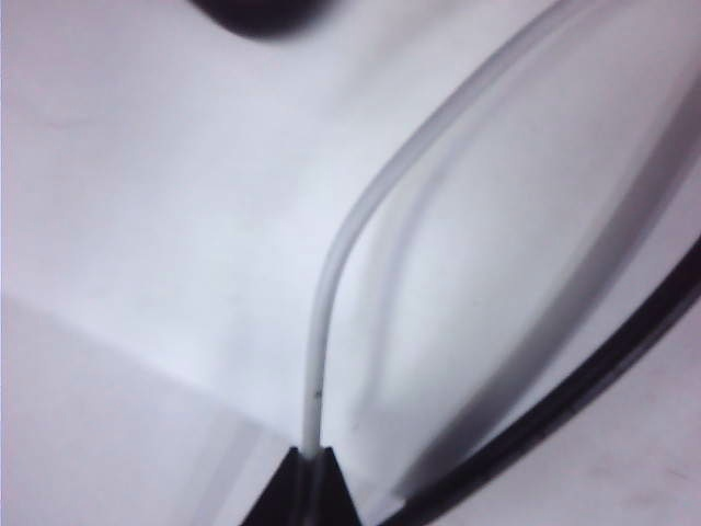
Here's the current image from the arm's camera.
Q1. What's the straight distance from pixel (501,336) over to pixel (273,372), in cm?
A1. 5.5 cm.

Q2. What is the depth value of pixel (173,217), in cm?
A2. 11.6 cm.

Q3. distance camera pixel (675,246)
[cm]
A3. 10.3 cm.

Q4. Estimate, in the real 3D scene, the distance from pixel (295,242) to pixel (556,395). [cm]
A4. 6.8 cm.

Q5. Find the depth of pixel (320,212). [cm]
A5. 11.1 cm.

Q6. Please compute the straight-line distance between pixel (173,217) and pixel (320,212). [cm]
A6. 3.5 cm.

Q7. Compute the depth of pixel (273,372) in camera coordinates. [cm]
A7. 12.2 cm.

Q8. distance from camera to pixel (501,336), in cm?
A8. 11.2 cm.

